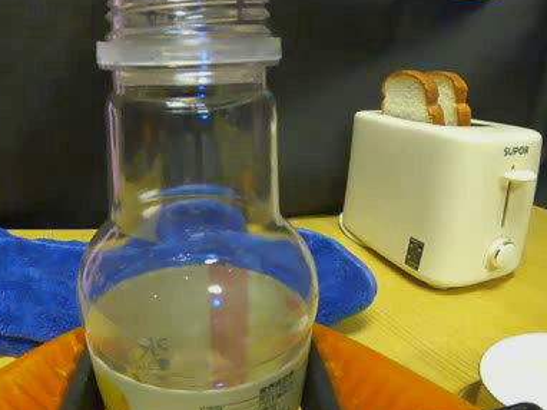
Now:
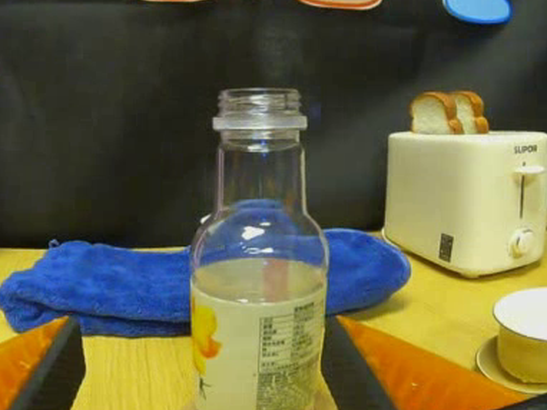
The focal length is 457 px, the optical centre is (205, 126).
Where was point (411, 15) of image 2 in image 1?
out of view
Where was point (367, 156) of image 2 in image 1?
[327, 136]
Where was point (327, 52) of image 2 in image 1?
[289, 15]
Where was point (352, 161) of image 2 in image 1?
[310, 140]
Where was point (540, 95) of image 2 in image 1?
[519, 78]
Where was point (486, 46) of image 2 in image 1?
[467, 21]
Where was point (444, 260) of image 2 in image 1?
[411, 266]
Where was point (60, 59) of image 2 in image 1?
out of view
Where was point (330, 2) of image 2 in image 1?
out of view
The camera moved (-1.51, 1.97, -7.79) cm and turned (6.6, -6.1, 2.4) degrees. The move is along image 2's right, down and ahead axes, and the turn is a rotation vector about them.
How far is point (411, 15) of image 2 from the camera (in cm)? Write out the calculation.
Same point in image 1: out of view, so can't triangulate
Estimated depth ≈ 58.6 cm
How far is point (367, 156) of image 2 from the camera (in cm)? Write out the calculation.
Same point in image 1: (327, 136)
Lens distortion: too large to triangulate
Estimated depth ≈ 60.3 cm
